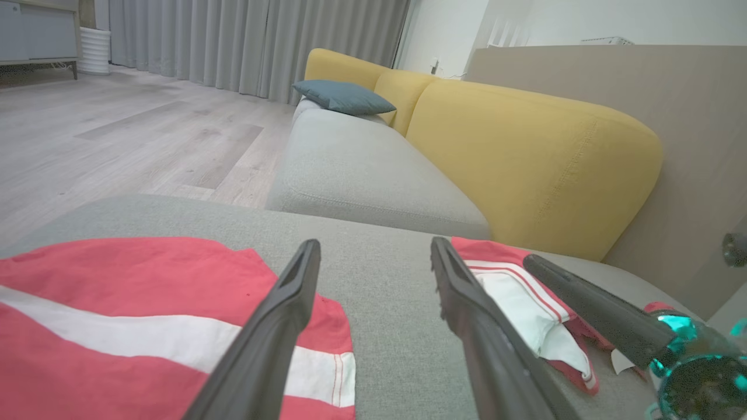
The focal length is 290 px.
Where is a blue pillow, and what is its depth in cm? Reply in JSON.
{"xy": [341, 97], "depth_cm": 159.1}
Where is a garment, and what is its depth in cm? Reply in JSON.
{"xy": [125, 310], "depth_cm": 20.3}
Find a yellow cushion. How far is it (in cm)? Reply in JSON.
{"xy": [551, 159], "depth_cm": 65.7}
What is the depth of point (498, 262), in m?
0.359
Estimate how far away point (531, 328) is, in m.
0.279
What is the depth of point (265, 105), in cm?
301.8
